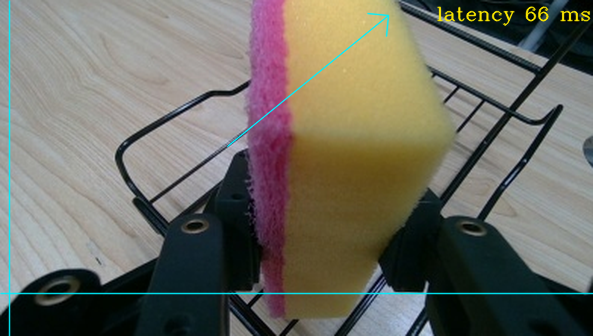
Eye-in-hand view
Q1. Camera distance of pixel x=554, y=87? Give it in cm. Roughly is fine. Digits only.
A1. 27

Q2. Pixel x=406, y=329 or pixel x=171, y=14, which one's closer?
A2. pixel x=406, y=329

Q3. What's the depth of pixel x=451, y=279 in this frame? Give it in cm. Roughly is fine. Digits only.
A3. 7

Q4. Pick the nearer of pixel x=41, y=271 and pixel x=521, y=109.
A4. pixel x=41, y=271

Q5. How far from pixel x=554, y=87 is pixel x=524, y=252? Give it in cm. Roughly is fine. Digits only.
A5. 16

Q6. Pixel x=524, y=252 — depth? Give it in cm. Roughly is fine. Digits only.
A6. 19

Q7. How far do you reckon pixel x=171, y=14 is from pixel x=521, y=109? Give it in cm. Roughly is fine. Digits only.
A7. 32

